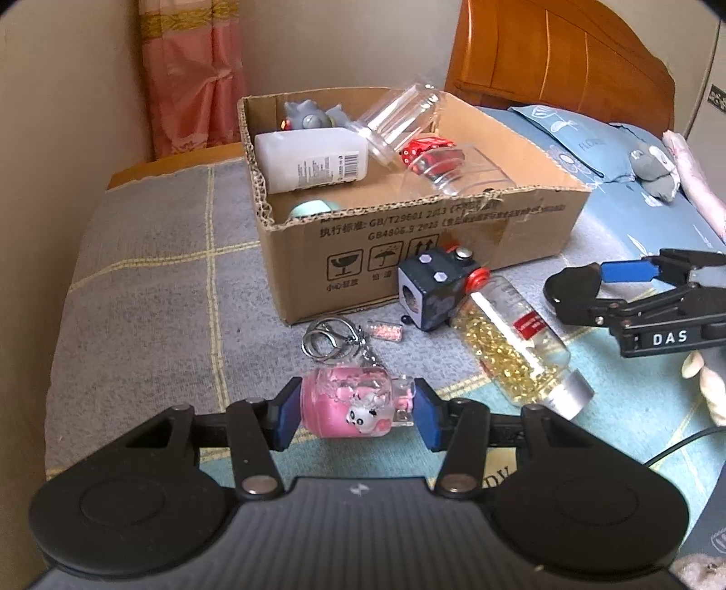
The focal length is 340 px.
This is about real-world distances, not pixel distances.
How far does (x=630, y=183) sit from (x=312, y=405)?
3.854ft

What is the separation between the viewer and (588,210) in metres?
0.60

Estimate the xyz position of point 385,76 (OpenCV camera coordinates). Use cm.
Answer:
(9.0, -78.0, 96.8)

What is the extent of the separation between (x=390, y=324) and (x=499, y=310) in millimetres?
68

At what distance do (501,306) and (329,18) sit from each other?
3.482 feet

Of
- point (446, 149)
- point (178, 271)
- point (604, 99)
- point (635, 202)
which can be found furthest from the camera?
point (604, 99)

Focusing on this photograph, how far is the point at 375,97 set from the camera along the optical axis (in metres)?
0.34

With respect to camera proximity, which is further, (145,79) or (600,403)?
(145,79)

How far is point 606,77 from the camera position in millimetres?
918

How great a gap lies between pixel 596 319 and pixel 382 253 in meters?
0.14

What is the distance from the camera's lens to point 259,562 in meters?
0.04

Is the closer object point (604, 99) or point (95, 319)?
point (95, 319)

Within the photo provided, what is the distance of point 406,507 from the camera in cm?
5.3

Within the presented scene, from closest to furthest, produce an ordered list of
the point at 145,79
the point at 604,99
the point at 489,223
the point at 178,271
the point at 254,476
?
the point at 254,476 → the point at 489,223 → the point at 178,271 → the point at 145,79 → the point at 604,99

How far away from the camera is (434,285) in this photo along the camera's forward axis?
0.575ft

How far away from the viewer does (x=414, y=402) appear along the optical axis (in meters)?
0.13

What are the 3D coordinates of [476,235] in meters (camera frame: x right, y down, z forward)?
(0.074, -0.044, 0.204)

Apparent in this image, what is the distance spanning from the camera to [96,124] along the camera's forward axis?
0.34 metres

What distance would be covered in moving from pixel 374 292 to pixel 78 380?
202mm

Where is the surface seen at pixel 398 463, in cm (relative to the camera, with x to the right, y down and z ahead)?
(2.0, 8.1, 16.0)

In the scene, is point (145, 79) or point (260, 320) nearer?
point (260, 320)

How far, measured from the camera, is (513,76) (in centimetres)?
86.8

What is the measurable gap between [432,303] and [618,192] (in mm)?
913
